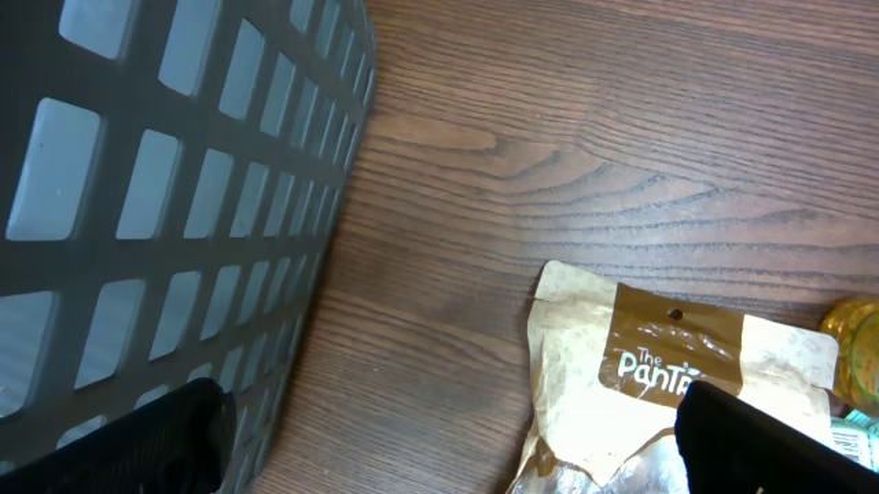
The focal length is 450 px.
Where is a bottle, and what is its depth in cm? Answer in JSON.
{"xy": [849, 323], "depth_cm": 23.0}
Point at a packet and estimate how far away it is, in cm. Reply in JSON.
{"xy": [624, 343], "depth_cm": 24.1}
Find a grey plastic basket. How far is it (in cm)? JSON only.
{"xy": [187, 103], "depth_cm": 12.6}
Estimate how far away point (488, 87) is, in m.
0.279
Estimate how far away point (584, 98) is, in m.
0.270
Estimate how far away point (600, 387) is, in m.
0.237
